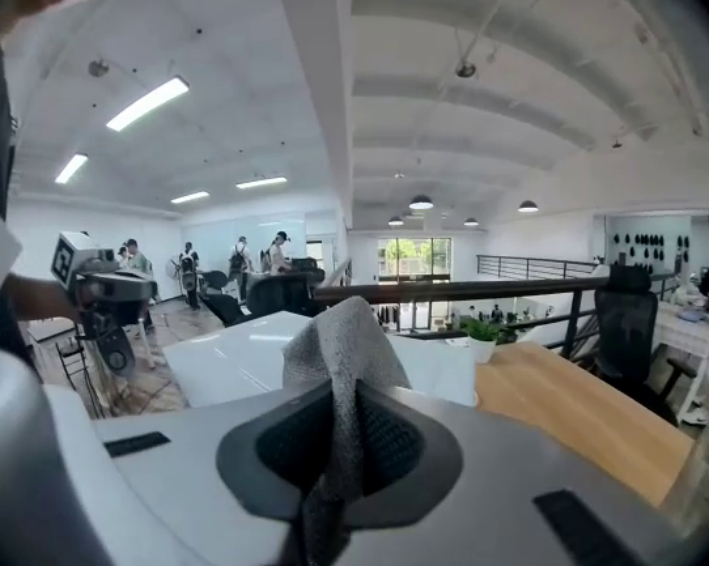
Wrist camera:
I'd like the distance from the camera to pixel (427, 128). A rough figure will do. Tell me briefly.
Its depth is about 3.3 m.
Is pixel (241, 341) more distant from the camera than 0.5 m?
Nope
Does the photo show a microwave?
Nope
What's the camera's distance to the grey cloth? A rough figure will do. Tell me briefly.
Its depth is about 0.1 m.
